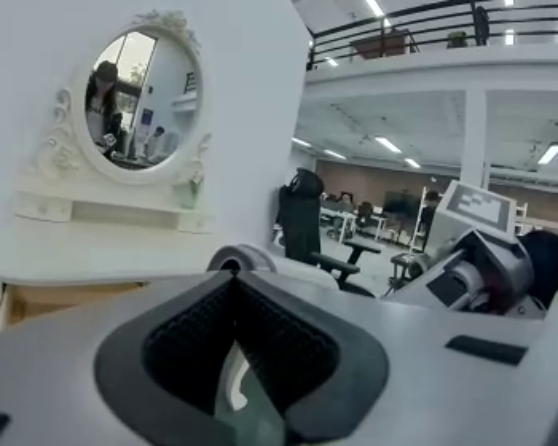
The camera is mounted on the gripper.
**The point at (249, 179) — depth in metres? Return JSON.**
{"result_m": 1.20}

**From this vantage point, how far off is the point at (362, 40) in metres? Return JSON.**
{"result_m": 2.72}

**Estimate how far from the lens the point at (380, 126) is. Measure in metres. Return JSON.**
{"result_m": 4.42}

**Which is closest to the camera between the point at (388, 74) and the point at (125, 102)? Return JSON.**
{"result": "point at (125, 102)"}

